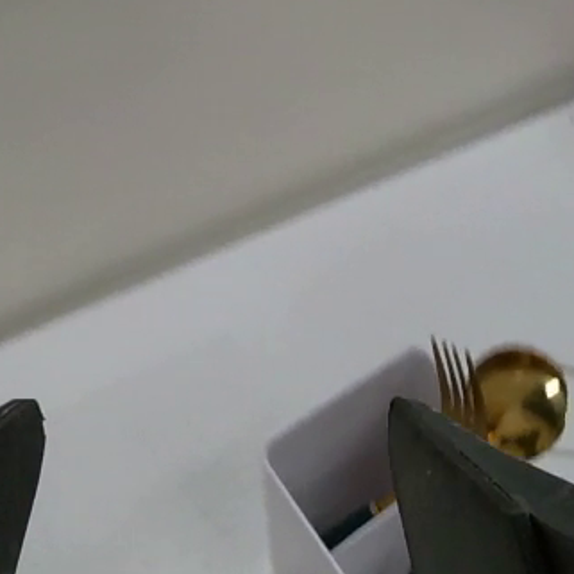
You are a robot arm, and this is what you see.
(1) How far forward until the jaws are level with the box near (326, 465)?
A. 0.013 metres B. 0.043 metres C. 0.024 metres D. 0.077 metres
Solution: D. 0.077 metres
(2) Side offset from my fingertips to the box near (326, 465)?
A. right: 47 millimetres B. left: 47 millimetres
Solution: A. right: 47 millimetres
